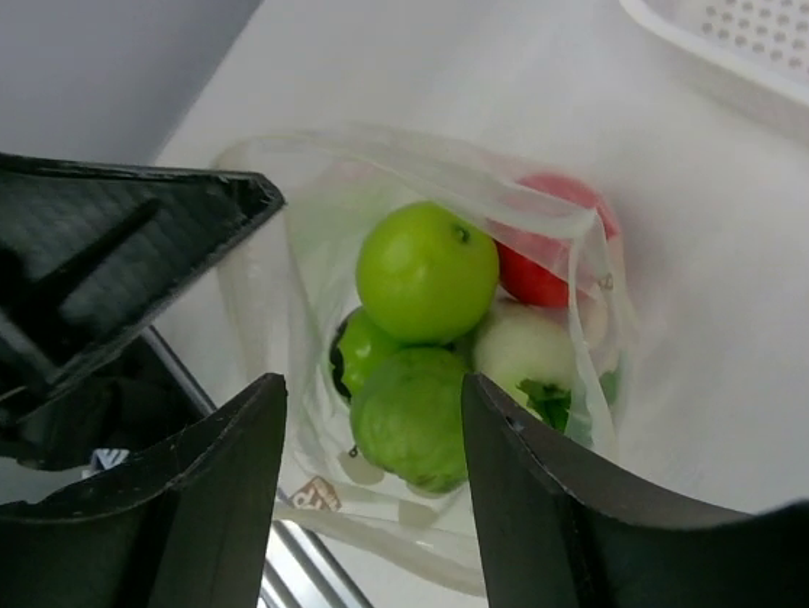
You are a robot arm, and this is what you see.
Should the hand be moved left or right to match up with the smooth green apple @ x=426, y=272? Right
From the fingertips, how far forward (along the gripper axis) is the smooth green apple @ x=426, y=272? Approximately 12.2 cm
